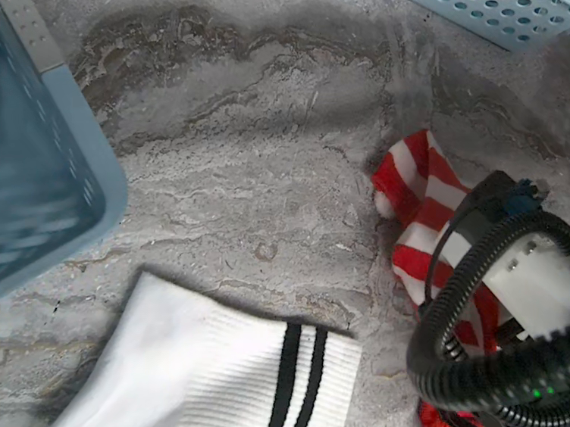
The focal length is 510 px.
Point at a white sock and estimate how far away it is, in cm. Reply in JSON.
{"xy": [216, 385], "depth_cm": 27.9}
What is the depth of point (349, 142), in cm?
34.5
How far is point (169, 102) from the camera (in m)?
0.305
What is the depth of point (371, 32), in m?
0.366
